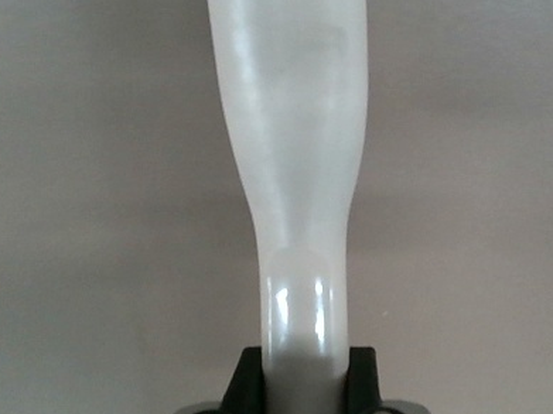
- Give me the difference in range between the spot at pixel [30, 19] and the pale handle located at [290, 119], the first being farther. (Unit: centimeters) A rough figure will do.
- Approx. 11 centimeters.
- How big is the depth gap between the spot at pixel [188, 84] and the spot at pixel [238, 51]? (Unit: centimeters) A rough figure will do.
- Approx. 11 centimeters.
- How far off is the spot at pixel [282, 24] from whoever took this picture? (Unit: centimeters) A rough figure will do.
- Approx. 13 centimeters.
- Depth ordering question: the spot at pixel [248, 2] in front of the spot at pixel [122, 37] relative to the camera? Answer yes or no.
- Yes.
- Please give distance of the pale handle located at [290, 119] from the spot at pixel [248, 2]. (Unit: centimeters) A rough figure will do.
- Approx. 3 centimeters.
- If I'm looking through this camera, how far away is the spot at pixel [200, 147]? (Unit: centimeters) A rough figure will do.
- Approx. 26 centimeters.
